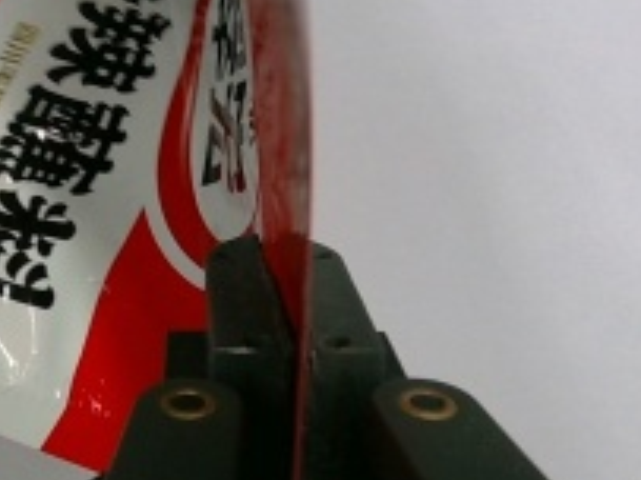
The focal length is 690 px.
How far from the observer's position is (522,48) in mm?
259

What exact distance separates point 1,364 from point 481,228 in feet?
0.488

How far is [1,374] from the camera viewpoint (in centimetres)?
16.8

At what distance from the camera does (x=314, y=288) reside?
0.094m

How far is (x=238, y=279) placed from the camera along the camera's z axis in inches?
3.87

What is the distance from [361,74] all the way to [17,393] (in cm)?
15.0

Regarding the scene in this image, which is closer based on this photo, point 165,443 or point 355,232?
point 165,443

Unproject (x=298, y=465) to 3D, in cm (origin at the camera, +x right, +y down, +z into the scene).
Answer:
(-0.3, 2.6, 7.8)

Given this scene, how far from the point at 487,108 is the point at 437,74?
2.1cm

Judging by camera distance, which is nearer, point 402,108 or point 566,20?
point 402,108

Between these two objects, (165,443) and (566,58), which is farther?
(566,58)

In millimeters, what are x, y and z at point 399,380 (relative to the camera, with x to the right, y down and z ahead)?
(8, 15, 77)

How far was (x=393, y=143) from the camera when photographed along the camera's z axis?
0.754ft

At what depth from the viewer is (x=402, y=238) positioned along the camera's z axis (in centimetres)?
21.7

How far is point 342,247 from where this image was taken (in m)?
0.211

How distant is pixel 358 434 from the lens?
0.253ft
